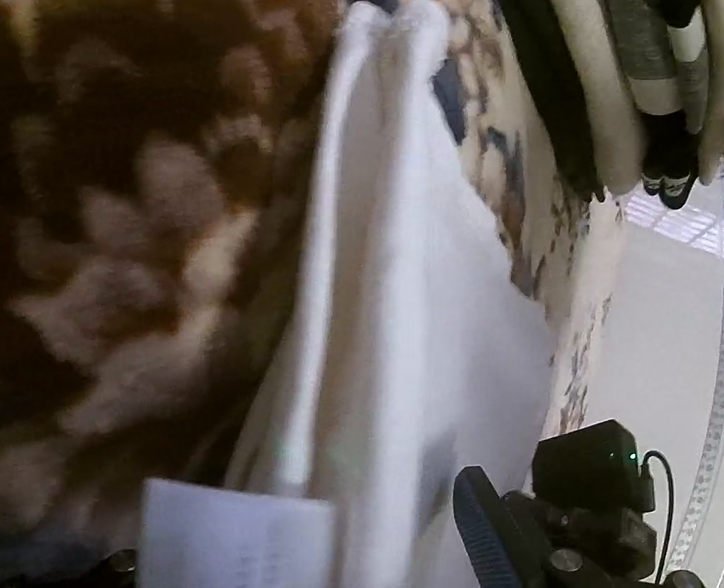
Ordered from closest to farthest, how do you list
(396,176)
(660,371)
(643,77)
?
(396,176) < (643,77) < (660,371)

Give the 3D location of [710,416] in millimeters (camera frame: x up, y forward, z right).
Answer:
(-255, 777, 849)

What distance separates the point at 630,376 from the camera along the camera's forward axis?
88.9 cm

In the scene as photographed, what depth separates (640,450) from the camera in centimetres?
82.2

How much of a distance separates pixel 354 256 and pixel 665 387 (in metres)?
1.061

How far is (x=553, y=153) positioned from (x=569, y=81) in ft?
0.250

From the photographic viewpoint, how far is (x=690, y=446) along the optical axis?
774 millimetres

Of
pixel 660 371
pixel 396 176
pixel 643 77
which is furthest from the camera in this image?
pixel 660 371

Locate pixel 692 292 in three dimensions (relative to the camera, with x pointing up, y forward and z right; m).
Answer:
(0.037, 0.888, 0.846)

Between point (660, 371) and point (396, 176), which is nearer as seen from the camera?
point (396, 176)

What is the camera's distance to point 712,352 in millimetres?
823

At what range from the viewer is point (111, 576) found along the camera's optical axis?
6.7 centimetres

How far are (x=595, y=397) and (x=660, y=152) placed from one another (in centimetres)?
76.3

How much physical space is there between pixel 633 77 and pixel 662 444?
89.9cm

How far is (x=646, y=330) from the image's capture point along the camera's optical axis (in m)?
0.910

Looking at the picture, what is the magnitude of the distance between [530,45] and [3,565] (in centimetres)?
35.9

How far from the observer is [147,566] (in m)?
0.059

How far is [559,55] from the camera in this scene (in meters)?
0.257

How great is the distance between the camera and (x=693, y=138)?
270mm

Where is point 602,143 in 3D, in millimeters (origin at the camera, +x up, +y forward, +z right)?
(137, 324, 207)

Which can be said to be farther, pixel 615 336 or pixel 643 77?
pixel 615 336

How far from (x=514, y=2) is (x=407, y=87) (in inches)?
7.54

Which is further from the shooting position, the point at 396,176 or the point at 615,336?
the point at 615,336
